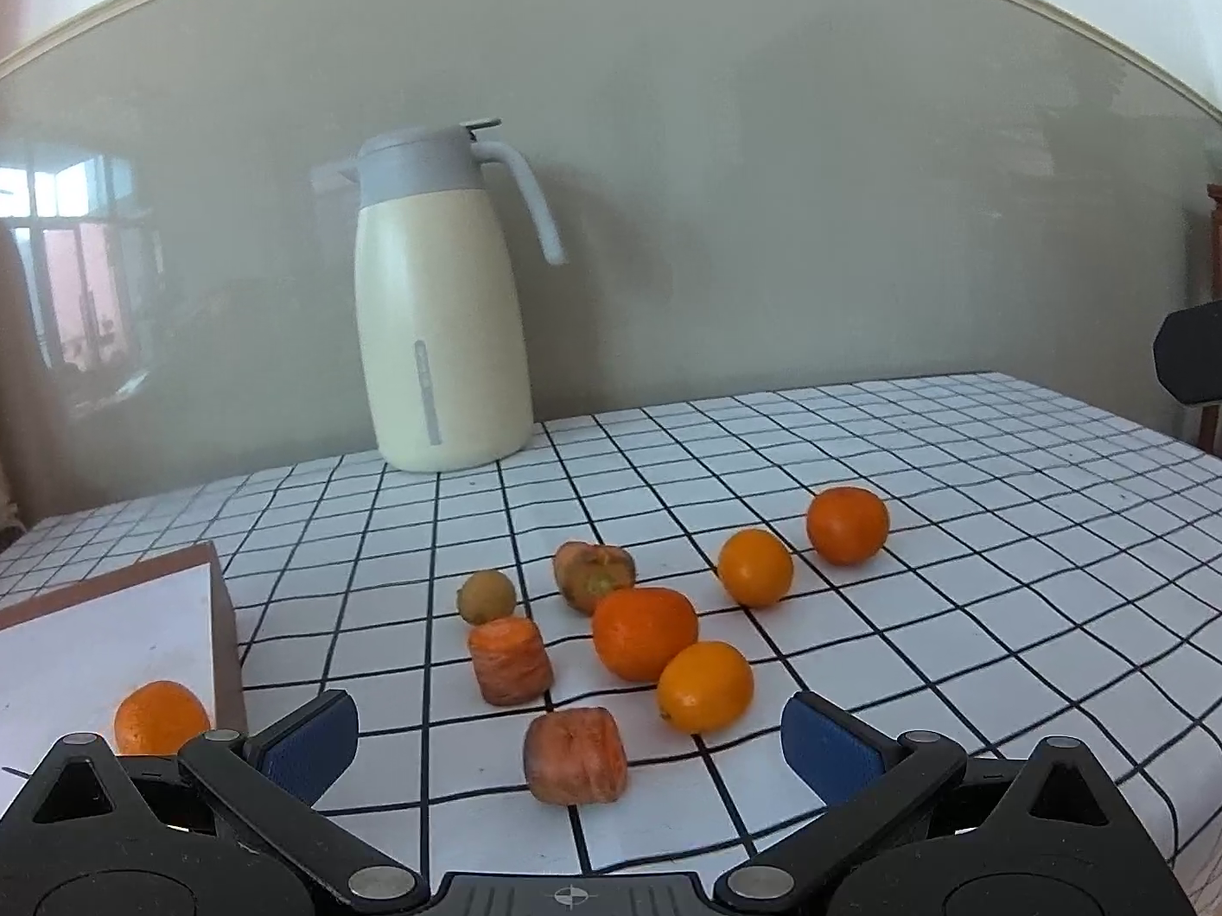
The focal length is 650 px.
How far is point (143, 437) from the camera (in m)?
0.568
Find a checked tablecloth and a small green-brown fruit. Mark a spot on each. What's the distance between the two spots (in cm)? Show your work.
Checked tablecloth: at (962, 550), depth ≈ 30.6 cm
Small green-brown fruit: at (486, 597), depth ≈ 28.3 cm
Difference across the image ≈ 25.0 cm
Depth difference = 30.6 - 28.3 = 2.3 cm
Distance = sqrt(difference across the image^2 + depth difference^2) = sqrt(25.0^2 + 2.3^2) = 25.1 cm
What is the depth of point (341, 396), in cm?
59.2
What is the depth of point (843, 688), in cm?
22.7
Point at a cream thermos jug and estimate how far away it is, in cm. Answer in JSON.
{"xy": [443, 308], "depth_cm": 44.9}
